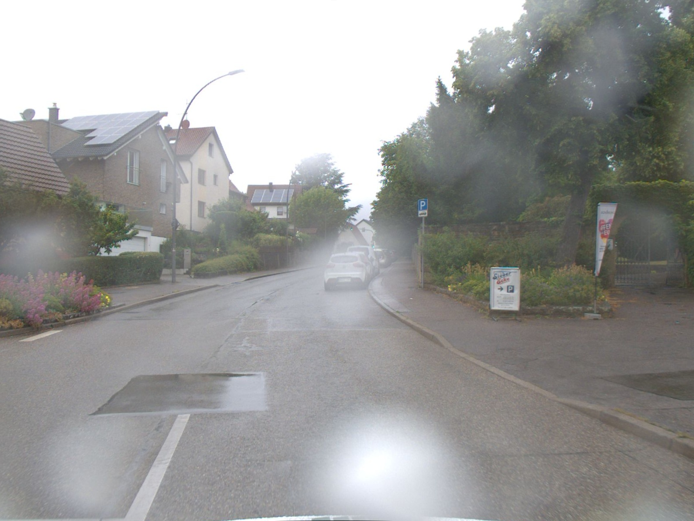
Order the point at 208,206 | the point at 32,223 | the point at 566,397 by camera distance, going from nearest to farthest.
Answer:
the point at 566,397, the point at 32,223, the point at 208,206

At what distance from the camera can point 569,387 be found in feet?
25.9

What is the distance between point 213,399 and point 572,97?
15.0 metres

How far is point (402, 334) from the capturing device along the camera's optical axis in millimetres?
13199

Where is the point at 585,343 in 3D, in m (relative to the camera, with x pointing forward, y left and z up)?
(11.08, -3.74, -1.24)

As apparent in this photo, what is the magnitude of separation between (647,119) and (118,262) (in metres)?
22.6

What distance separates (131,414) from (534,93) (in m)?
17.1

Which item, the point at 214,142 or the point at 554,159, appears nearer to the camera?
the point at 554,159

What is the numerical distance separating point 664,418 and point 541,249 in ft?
54.5

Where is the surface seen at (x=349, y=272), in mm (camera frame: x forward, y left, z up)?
(28511, -91, -450)

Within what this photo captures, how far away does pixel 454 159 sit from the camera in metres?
27.8

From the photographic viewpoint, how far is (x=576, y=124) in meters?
19.5

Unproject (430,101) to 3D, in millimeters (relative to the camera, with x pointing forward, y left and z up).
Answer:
(29863, -3559, 6435)

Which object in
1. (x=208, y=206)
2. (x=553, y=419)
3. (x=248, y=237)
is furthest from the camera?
(x=208, y=206)

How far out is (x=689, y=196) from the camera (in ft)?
78.1

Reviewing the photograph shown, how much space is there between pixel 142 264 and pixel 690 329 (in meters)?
26.3

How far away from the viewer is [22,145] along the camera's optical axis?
3340cm

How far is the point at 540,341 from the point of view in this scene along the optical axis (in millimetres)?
11397

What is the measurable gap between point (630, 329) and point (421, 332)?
3.72m

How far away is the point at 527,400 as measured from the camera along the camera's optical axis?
7424mm

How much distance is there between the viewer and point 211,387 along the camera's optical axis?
8.29 metres

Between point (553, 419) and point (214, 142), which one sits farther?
point (214, 142)
